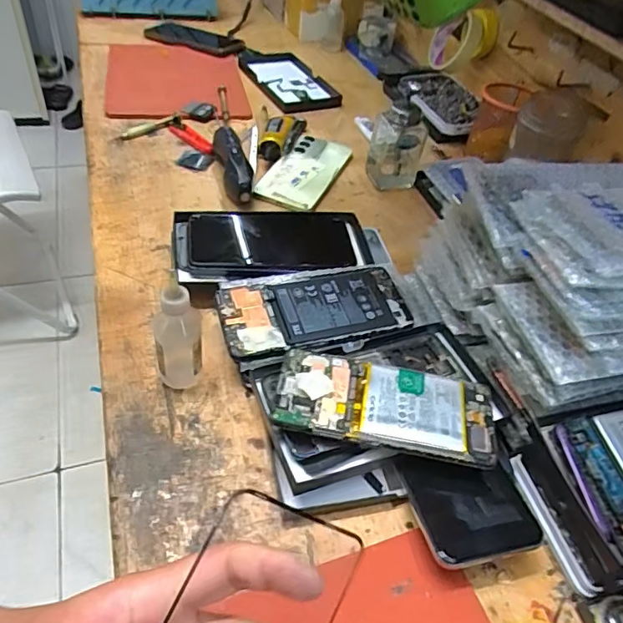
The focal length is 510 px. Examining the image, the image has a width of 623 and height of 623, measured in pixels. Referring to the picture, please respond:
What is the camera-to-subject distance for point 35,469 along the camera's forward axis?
40.95 inches

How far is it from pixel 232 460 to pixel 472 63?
2.128 ft

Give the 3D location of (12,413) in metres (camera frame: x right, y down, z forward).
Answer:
(-0.641, 0.220, 1.104)

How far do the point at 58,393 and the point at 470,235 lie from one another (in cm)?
103.7

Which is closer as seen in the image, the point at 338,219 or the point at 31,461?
the point at 338,219

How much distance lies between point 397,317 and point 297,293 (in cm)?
8.9

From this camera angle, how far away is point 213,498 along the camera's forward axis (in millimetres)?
353

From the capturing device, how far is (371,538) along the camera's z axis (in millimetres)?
347

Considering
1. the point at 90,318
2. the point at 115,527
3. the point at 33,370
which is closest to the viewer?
the point at 115,527

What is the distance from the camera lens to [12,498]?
39.65 inches

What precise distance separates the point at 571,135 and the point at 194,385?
0.481m

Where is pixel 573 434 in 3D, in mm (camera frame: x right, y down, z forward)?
(172, 81, 338)

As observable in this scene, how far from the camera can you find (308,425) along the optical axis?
353 mm

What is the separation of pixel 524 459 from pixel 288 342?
0.657 ft

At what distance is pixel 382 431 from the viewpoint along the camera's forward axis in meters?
0.353

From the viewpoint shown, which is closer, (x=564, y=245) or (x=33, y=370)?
(x=564, y=245)

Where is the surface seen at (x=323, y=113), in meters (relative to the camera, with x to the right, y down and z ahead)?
(0.017, -0.282, 0.734)

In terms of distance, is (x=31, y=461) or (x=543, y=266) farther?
(x=31, y=461)

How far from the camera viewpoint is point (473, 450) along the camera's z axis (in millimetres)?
347

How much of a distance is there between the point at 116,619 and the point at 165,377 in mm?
211

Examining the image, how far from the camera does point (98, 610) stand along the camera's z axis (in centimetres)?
21.7

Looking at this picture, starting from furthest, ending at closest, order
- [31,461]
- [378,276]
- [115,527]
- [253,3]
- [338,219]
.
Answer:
1. [31,461]
2. [253,3]
3. [338,219]
4. [378,276]
5. [115,527]

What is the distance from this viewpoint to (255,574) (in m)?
0.225
